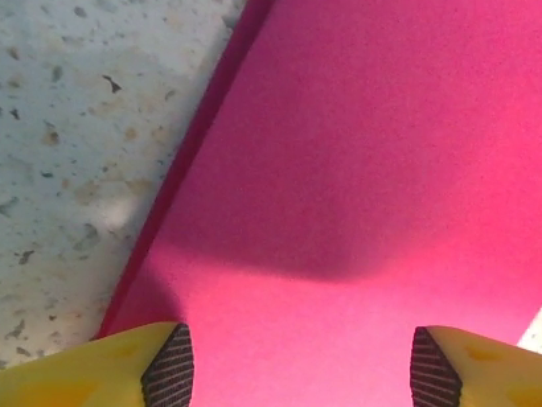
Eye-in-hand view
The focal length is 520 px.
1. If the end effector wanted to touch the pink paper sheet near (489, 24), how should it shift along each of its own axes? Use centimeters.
3.8 centimeters right, then 4.9 centimeters up, then 4.1 centimeters forward
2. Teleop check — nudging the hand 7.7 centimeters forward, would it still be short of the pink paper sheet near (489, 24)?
no
